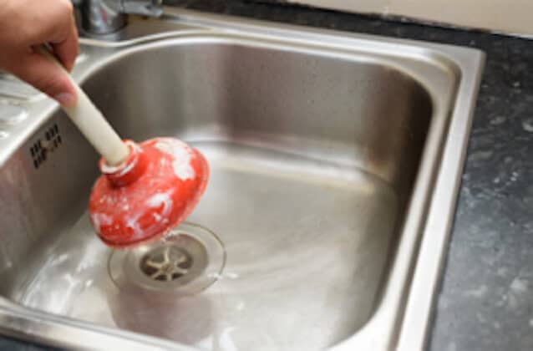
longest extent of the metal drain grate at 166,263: 5.0 centimetres.
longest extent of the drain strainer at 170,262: 11.3 centimetres.
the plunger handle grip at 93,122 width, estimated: 2.1 centimetres.
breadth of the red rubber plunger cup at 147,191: 10.5 centimetres.
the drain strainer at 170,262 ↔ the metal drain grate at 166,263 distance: 0.4 centimetres.
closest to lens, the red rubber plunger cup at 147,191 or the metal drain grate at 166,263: The red rubber plunger cup.
